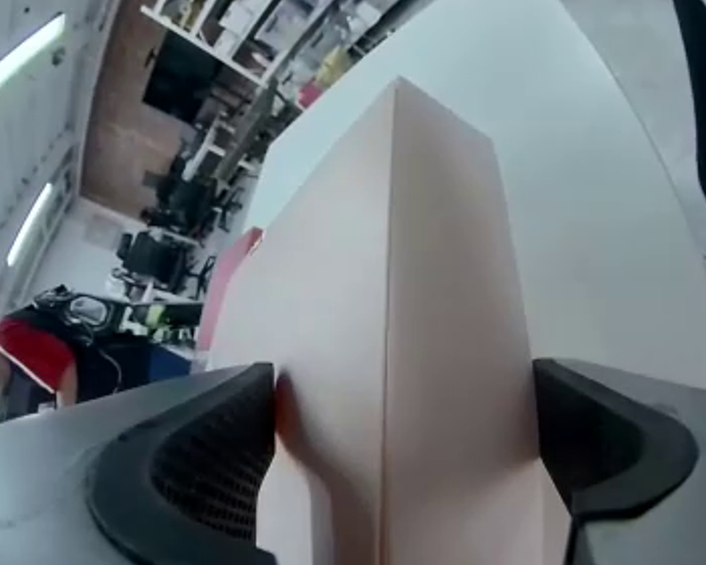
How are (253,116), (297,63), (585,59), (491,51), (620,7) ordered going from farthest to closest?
(297,63) > (253,116) > (620,7) > (491,51) > (585,59)

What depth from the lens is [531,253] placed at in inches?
7.08

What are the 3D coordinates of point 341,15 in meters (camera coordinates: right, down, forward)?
(-0.183, -2.293, 2.045)

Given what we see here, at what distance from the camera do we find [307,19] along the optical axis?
2085 millimetres

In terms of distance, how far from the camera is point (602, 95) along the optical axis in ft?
0.469

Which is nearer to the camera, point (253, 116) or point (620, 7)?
point (620, 7)

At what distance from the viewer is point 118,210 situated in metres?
5.066

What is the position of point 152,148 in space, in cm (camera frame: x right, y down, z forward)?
(-309.7, -185.5, 400.2)

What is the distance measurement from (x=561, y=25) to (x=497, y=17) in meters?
0.086

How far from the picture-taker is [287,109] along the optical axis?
2743 mm

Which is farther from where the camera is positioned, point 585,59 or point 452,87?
point 452,87

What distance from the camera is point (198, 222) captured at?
4.218m

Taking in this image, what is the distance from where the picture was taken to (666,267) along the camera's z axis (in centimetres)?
11.6

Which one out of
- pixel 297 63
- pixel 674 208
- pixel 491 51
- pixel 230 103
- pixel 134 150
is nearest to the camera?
pixel 674 208

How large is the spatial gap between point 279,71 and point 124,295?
3319 millimetres

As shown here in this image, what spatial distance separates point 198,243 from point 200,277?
1660 millimetres

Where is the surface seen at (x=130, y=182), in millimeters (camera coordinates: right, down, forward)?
(-3824, -1493, 4534)

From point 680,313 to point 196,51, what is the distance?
387.2 centimetres

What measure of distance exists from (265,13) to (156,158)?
3.082 metres

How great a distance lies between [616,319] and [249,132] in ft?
6.352

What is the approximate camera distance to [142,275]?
3.519 m

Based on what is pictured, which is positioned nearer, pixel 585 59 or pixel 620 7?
pixel 585 59

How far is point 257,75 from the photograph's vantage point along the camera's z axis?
8.712 ft
